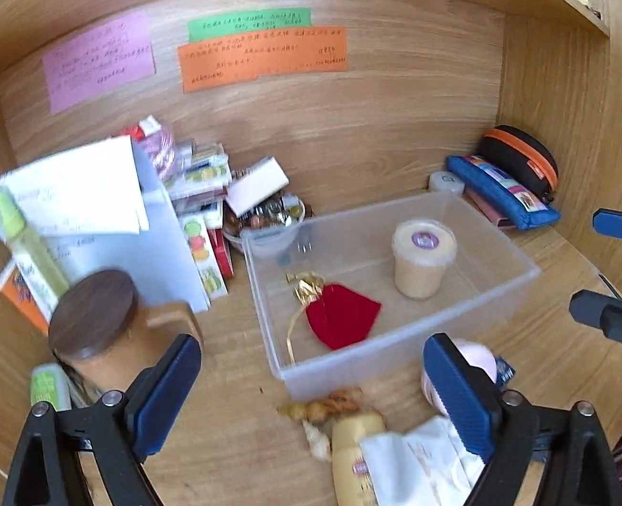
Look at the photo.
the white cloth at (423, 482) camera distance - 134 millimeters
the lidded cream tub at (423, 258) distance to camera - 263 millimeters
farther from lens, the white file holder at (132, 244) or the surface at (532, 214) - the surface at (532, 214)
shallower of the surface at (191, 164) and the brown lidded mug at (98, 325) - the brown lidded mug at (98, 325)
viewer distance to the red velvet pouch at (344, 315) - 279 millimeters
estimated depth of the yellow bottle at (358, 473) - 158 millimeters
